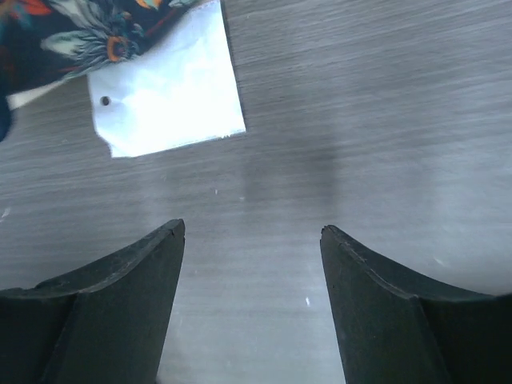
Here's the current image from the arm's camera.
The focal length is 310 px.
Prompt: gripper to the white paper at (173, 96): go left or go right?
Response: Left, judging by the image.

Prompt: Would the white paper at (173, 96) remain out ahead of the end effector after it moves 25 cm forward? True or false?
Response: False.

